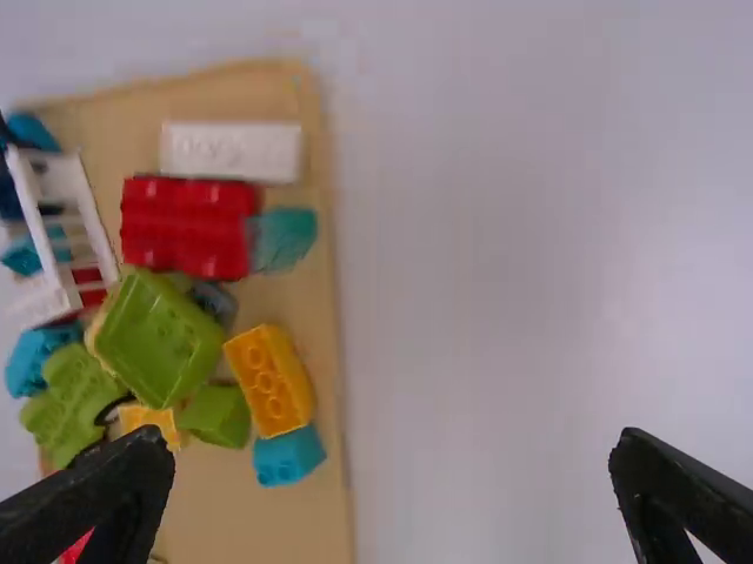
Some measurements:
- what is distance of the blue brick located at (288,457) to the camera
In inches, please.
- That's 10.5 in.
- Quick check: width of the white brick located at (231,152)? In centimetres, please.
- Probably around 3.3 cm.
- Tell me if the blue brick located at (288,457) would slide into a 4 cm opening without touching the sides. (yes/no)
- yes
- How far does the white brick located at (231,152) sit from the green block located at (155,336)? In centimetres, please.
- It comes to 12.3 cm.
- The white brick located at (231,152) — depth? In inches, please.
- I'd estimate 10.7 in.
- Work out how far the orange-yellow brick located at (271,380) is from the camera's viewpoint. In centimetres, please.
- The orange-yellow brick located at (271,380) sits about 27.0 cm away.
